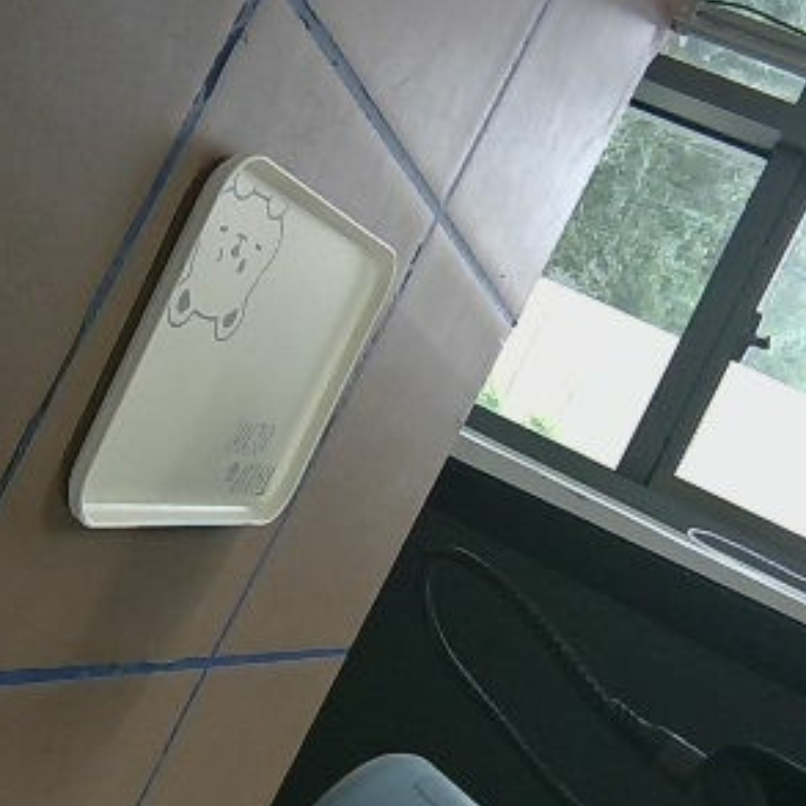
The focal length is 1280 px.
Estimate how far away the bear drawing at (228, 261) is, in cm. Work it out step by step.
Real size ~ 8.1 cm
Opposite edges: (202, 319), (263, 189)
Apparent size = sqrt((263 - 202)**2 + (319 - 189)**2) = 144 px
Depth = focal length * real size / apparent size = 1280 * 8.1 / 144 = 72.0 cm
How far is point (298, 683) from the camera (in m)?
1.249
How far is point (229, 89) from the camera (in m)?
0.643
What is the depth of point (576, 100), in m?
1.221
